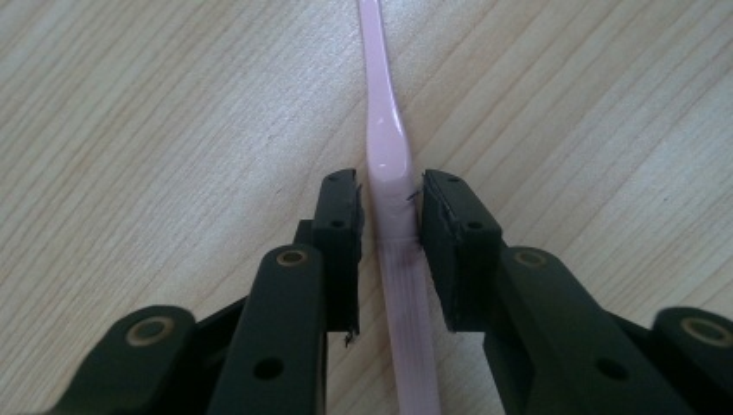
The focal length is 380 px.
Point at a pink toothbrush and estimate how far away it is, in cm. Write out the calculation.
Position in the image: (386, 147)
Opposite edges: (373, 210), (414, 205)
Size in the image = √((414 − 373)² + (210 − 205)²) = 41 px
True size ≈ 1.1 cm
Depth = focal length × true size ÷ size in the image = 380 × 1.1 ÷ 41 = 10.2 cm
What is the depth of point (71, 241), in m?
0.114
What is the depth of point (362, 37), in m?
0.107
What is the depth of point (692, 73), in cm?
10.8
